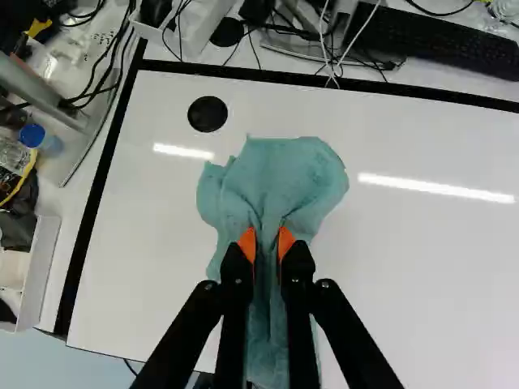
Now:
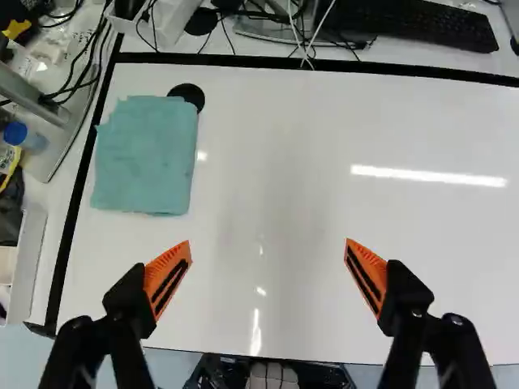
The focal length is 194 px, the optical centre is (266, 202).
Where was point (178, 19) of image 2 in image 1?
[205, 29]
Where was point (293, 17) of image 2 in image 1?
[324, 35]
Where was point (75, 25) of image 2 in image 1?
[96, 26]
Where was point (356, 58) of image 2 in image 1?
[383, 79]
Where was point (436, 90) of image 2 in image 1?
[464, 117]
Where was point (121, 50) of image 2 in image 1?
[144, 57]
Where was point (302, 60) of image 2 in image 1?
[329, 78]
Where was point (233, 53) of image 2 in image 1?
[259, 67]
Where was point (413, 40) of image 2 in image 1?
[442, 63]
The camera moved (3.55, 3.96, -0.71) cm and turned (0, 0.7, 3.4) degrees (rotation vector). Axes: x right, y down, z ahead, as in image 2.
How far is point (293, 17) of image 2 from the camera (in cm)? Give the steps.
Match in image 1: (324, 35)
Lens distortion: small
With the camera's turn undone = (324, 35) rotated by (0, -0.7, -3.4) degrees = (311, 32)
Shift in x = 311 − 293 = 18 px
Pixels from centre = 311 − 266 = 45 px
Depth = (focal length × move right − pixels from centre × move ahead) / shift = (194 × 3.55 − 45 × (-0.71)) / 18 = (688.7 − (-31.95)) / 18 = 720.65 / 18 = 40.0 cm
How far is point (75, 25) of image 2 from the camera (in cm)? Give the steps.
Match in image 1: (96, 26)
Lens distortion: too large to triangulate
Depth by eye ≈ 52.6 cm
